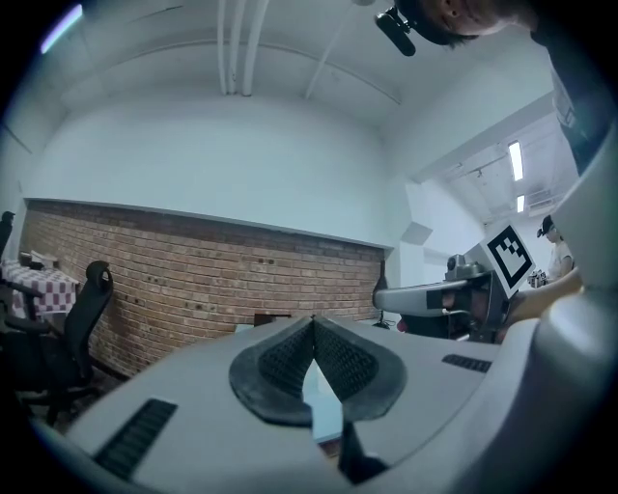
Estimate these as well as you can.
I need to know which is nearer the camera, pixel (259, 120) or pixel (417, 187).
Pixel (259, 120)
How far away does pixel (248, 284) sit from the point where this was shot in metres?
Approximately 0.918 m
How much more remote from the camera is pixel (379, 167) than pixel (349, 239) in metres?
Approximately 0.291 m
